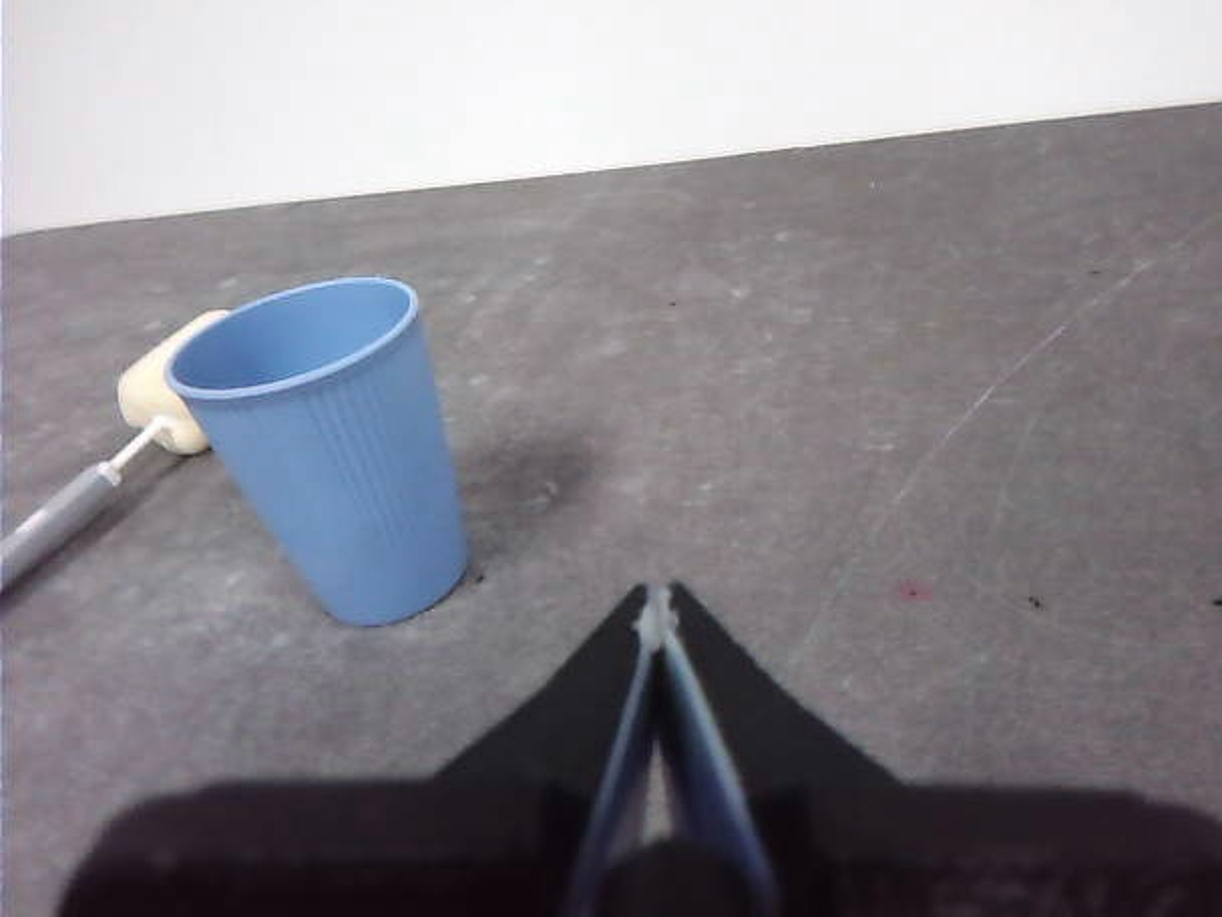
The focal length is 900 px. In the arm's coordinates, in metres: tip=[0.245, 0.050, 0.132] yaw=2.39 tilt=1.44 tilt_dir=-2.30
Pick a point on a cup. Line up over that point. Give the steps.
Cup: at (344, 445)
Where the gripper would land: below the image
Error right in the image ~ -0.102 m
Error up in the image ~ 0.136 m
Image right, in the arm's axes = (cos(yaw), sin(yaw)) = (cos(2.39), sin(2.39)) = (-0.731, 0.683)
Image up, in the arm's axes = (-sin(yaw), cos(yaw)) = (-0.683, -0.731)
Move = error right * image right + error up * image up = -0.102 * (-0.731, 0.683) + 0.136 * (-0.683, -0.731) = (-0.018, -0.169) m
Goal = tip + move = (0.245, 0.050) + (-0.018, -0.169) = (0.227, -0.119) m
Distance to move = sqrt((-0.018)**2 + (-0.169)**2) = 0.170 m
Lined up before the move (within 0.02 m)? 0.170 >= 0.02, so no
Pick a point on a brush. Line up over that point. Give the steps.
Brush: at (111, 475)
Where the gripper would land: below the image
Error right in the image ~ -0.267 m
Error up in the image ~ 0.252 m
Image right, in the arm's axes = (cos(yaw), sin(yaw)) = (cos(2.39), sin(2.39)) = (-0.731, 0.683)
Image up, in the arm's axes = (-sin(yaw), cos(yaw)) = (-0.683, -0.731)
Move = error right * image right + error up * image up = -0.267 * (-0.731, 0.683) + 0.252 * (-0.683, -0.731) = (0.023, -0.367) m
Goal = tip + move = (0.245, 0.050) + (0.023, -0.367) = (0.268, -0.317) m
Distance to move = sqrt(0.023**2 + (-0.367)**2) = 0.368 m
Lined up before the move (within 0.02 m)? 0.368 >= 0.02, so no
